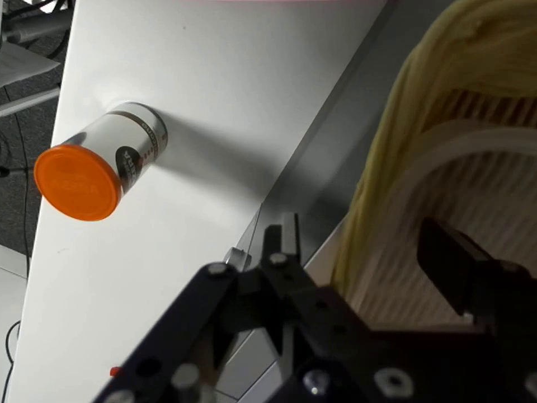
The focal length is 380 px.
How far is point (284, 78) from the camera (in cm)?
39.6
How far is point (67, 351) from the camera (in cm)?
72.1
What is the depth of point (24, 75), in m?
0.75
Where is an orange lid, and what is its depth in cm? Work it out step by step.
Location: (79, 182)
Opposite edges: (38, 159), (116, 204)
Span in pixels = √((116 − 38)² + (204 − 159)²) = 90 px
Physical span ≈ 7.5 cm
Depth = focal length × physical span / span in pixels = 380 × 7.5 / 90 = 31.7 cm
